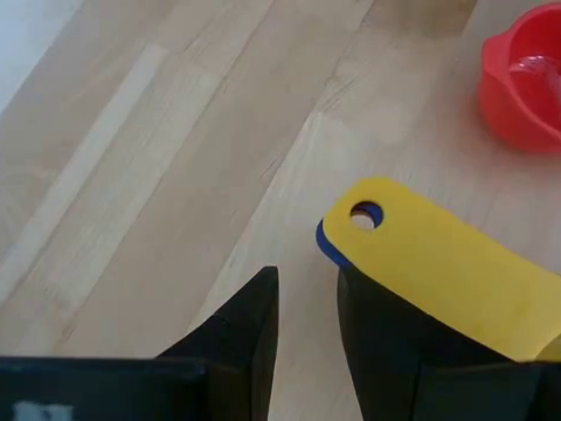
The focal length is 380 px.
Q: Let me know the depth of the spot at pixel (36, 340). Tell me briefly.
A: Somewhere near 16.5 centimeters.
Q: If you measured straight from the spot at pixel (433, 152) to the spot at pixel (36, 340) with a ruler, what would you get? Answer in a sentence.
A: I'd say 20.1 centimeters.
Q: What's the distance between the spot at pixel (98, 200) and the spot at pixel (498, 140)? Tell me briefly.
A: About 19.2 centimeters.
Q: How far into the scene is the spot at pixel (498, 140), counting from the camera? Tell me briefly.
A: Close to 18.0 centimeters.
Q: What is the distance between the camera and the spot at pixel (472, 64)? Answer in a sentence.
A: The depth is 18.9 centimeters.
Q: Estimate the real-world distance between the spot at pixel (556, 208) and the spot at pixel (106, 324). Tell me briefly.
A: 20.8 centimeters or so.
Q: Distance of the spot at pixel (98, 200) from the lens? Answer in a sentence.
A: The spot at pixel (98, 200) sits about 17.9 centimeters away.
